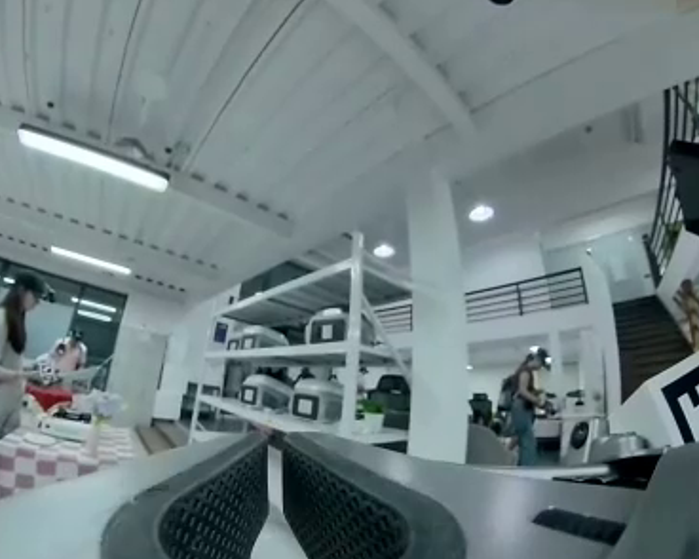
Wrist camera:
Report the depth value at point x=323, y=386.
5.4 feet
Guess how far point x=481, y=434 is from the lens.
5.0 feet
How much distance separates the camera from point x=139, y=409?
12.4 feet
When you look at this photo, can you tell me which of the two, point x=458, y=291 or point x=211, y=229, is positioned farther away from the camera that took it?
point x=211, y=229
i need the depth for point x=481, y=449
5.0 feet
In the actual world, point x=139, y=409 is how far from point x=323, y=386?
14.1 feet
